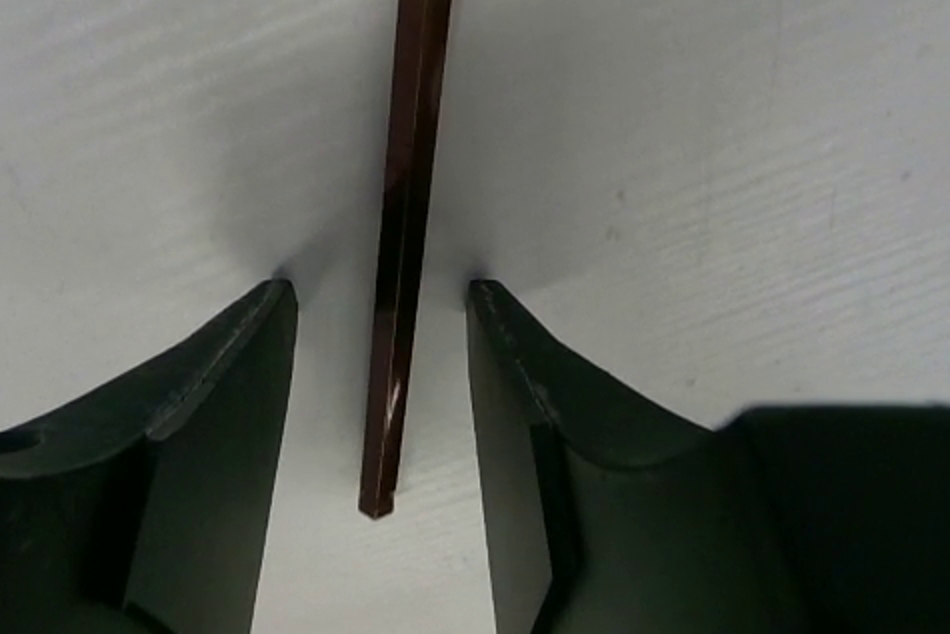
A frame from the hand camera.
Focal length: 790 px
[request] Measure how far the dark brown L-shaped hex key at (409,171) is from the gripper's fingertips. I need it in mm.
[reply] 28mm
